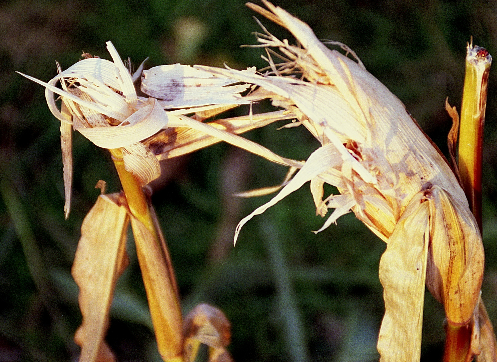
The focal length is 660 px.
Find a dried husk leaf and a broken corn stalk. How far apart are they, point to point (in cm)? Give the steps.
Dried husk leaf: pixel (202, 138), depth ≈ 53.0 cm
Broken corn stalk: pixel (473, 126), depth ≈ 49.2 cm
Gap in the image plane ≈ 20.5 cm
Depth gap = 53.0 - 49.2 = 3.8 cm
Straight-line distance = √(gap in the image plane² + depth gap²) = √(20.5² + 3.8²) = 20.8 cm
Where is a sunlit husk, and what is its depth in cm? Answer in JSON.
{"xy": [454, 258], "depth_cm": 48.5}
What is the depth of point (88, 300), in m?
0.58
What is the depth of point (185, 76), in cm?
50.8
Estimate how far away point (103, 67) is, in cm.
48.7
